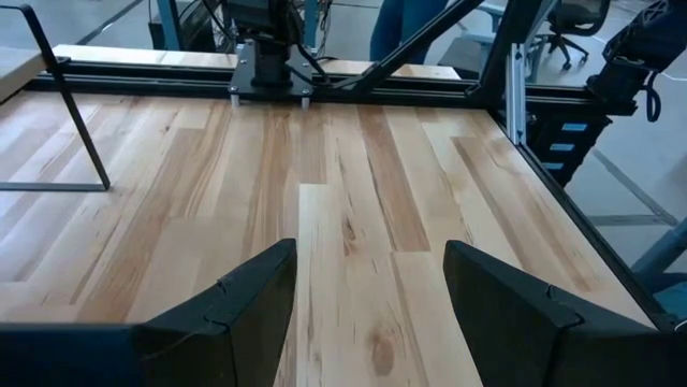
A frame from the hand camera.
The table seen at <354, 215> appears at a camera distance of 37.4cm.
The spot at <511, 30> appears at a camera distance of 50.6cm.
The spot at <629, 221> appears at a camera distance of 170.6cm.
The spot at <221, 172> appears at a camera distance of 40.7cm.
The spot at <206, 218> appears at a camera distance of 35.2cm.
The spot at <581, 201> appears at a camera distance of 179.0cm.
